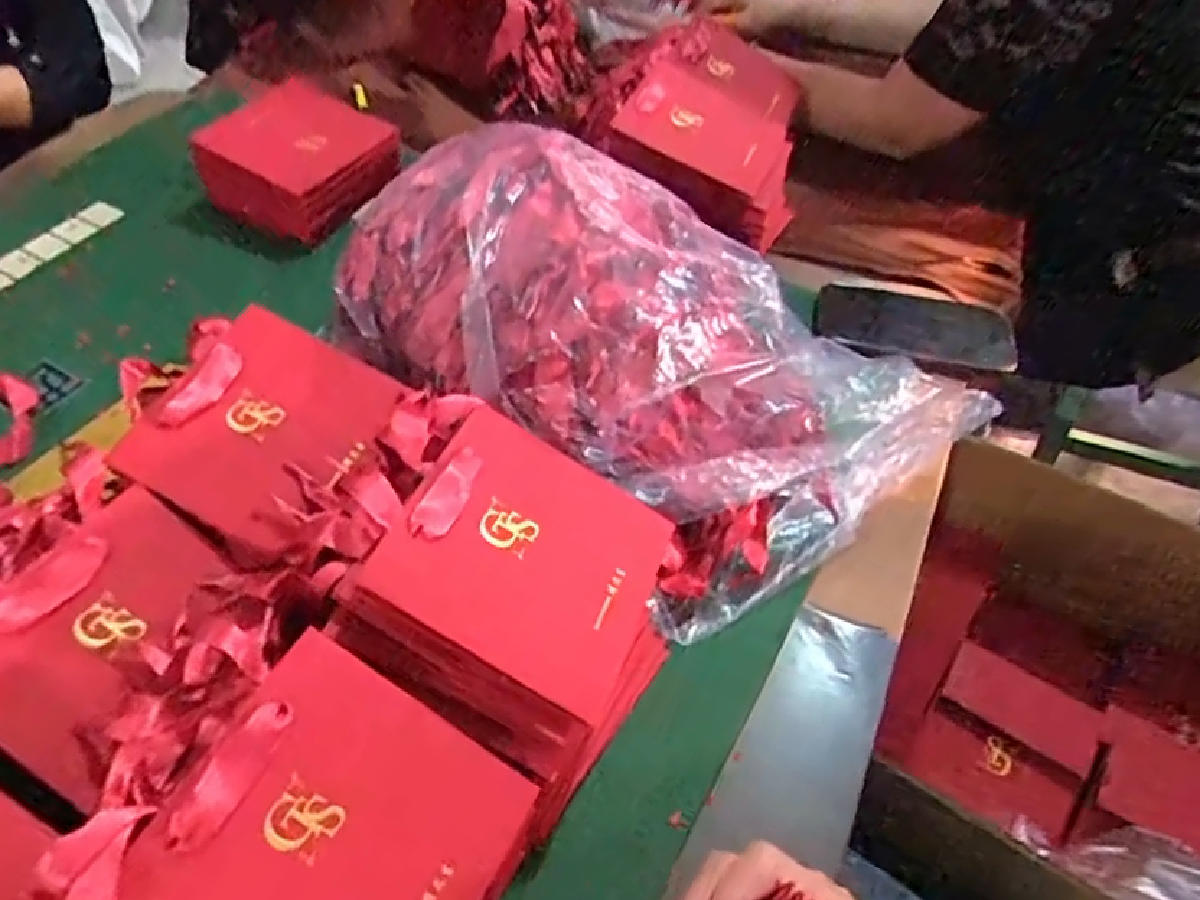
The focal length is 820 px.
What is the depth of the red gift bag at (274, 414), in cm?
51.3
